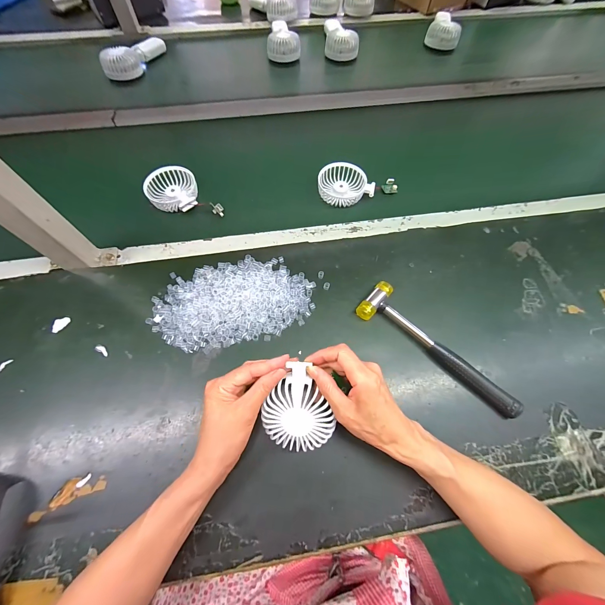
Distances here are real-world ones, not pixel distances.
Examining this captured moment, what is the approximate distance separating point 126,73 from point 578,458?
112.7cm

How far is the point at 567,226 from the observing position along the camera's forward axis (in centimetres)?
48.4

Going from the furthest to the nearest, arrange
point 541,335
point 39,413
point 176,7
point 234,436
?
1. point 176,7
2. point 541,335
3. point 39,413
4. point 234,436

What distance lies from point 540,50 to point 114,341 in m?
1.55

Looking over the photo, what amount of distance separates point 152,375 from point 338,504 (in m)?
0.28

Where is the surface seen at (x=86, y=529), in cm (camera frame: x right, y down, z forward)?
(-23.5, 24.8, 30.1)

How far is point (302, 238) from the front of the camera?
47.3 centimetres

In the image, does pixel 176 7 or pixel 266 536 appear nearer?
pixel 266 536

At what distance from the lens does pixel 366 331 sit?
1.316ft

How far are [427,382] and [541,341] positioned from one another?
190mm

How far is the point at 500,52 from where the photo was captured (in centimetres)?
98.7

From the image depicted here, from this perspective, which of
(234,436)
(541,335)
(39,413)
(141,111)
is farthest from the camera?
(141,111)

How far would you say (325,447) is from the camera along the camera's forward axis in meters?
0.34

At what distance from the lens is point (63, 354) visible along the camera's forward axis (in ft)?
1.23

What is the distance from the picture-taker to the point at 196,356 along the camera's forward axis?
1.243 feet

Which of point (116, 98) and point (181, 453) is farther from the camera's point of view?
point (116, 98)

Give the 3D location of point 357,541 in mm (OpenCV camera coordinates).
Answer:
(62, 266, 308)

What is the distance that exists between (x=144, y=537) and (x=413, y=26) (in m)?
1.25

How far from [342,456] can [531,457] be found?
0.23m

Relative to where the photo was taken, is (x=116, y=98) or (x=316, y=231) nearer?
(x=316, y=231)

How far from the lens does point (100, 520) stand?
306 mm

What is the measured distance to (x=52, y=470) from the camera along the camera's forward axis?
32.3 cm

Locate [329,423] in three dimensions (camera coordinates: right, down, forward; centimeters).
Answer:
(3.0, 13.3, 30.4)
